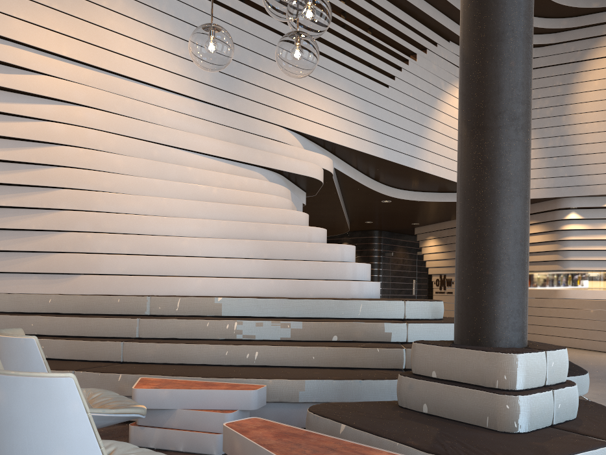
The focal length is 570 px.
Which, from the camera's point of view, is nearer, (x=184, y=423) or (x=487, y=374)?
(x=487, y=374)

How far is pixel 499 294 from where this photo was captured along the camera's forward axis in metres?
2.86

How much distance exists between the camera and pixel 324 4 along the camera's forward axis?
2.15m

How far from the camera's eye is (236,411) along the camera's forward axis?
334cm

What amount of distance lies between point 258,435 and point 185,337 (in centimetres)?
240

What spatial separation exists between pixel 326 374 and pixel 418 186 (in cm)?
692

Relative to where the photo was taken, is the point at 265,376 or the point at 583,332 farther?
the point at 583,332

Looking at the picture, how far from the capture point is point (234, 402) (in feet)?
11.1

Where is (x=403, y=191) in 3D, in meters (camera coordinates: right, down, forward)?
(1.87, -0.66, 10.76)

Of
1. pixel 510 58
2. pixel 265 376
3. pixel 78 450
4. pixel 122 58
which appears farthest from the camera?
pixel 122 58

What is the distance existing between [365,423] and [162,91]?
4095mm

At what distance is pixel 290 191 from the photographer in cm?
686

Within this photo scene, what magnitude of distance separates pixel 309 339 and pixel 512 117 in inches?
96.3

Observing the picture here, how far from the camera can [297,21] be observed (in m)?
2.15

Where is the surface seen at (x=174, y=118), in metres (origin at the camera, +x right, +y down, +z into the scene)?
(-1.25, -1.05, 5.71)

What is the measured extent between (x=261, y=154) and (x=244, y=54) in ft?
3.54

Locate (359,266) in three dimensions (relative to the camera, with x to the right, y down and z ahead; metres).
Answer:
(0.55, 0.38, 5.52)

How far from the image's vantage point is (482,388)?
8.69 ft

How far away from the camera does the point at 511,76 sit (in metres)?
2.98

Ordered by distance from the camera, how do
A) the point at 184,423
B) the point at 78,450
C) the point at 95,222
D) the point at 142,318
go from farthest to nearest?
the point at 95,222 → the point at 142,318 → the point at 184,423 → the point at 78,450

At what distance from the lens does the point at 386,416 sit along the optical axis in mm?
2794

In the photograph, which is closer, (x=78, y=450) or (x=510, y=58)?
(x=78, y=450)

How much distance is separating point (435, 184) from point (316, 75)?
12.5ft
